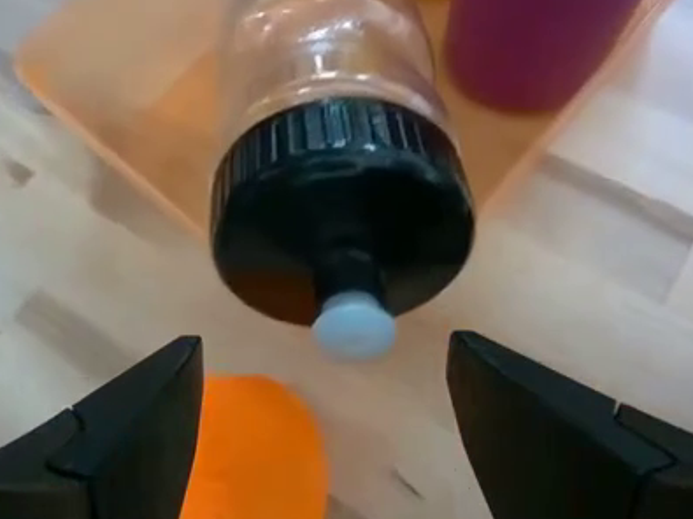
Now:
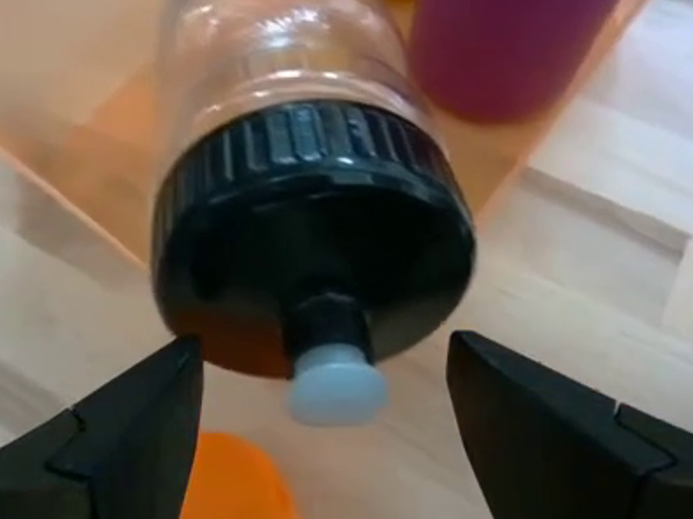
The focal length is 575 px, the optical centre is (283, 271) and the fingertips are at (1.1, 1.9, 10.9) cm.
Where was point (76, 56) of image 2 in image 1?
[146, 47]
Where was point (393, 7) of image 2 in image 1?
[428, 5]
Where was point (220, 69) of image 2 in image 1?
[270, 68]
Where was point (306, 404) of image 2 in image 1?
[330, 340]
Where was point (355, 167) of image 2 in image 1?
[376, 153]
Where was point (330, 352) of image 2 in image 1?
[350, 297]
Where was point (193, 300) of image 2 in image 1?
[244, 257]
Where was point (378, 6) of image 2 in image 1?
[408, 11]
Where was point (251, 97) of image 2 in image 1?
[294, 93]
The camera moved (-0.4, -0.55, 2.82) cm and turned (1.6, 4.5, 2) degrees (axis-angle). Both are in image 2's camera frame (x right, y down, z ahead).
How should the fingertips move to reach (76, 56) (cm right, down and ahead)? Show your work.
In image 1: (146, 47)
Lens distortion: small, but there's too little parallax to triangulate reliably
Estimated depth ≈ 24.7 cm
Right of the camera = (x - centre x) * depth / focal length = (76 - 283) * 24.7 / 575 = -8.9 cm
Down from the camera = (y - centre y) * depth / focal length = (56 - 271) * 24.7 / 575 = -9.2 cm
Offset = (right, down, depth) - fingertips = (-8.9, -9.2, 24.7) - (1.1, 1.9, 10.9) = (-10.0, -11.1, 13.8) cm
Would the fingertips close on that exact spot? no
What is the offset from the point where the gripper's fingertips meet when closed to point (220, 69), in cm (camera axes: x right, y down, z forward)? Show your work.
In image 1: (270, 68)
Lens distortion: small
Without the rotation = (270, 68) rotated by (-1.6, -4.5, -2) degrees = (218, 86)
Parallax in y = 86 - 69 = 17 px
Pixels from centre = 86 - 271 = -185 px
Depth = (focal length * move down - pixels from centre * move ahead) / parallax = (575 * (-0.55) - (-185) * 2.82) / 17 = (-316.25 - (-521.7)) / 17 = 205.45 / 17 = 12.1 cm
Right of the camera = (x - centre x) * depth / focal length = (220 - 283) * 12.1 / 575 = -1.3 cm
Down from the camera = (y - centre y) * depth / focal length = (69 - 271) * 12.1 / 575 = -4.3 cm
Offset = (right, down, depth) - fingertips = (-1.3, -4.3, 12.1) - (1.1, 1.9, 10.9) = (-2.4, -6.2, 1.2) cm
Would the fingertips close on that exact spot? no
